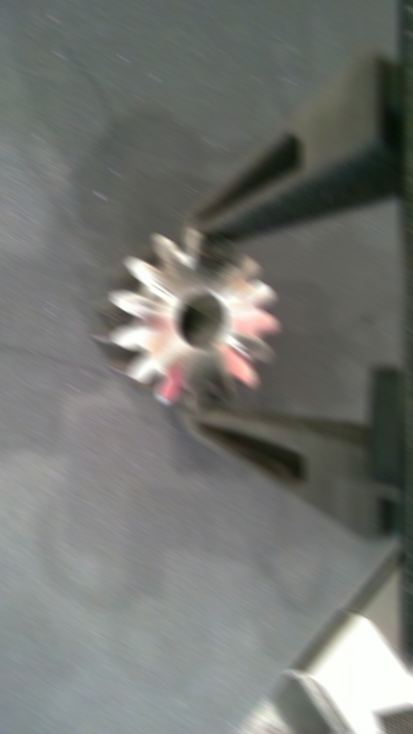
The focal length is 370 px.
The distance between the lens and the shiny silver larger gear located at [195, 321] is 105 mm.
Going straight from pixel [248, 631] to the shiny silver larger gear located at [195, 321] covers 138 mm.
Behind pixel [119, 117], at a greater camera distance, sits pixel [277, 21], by 24 mm.
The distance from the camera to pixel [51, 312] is 113 mm.
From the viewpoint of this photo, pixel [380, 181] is 75 mm away.
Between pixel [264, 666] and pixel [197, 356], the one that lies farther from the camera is pixel [264, 666].
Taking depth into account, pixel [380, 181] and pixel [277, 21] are 117 mm apart.
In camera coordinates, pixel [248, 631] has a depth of 157 mm.
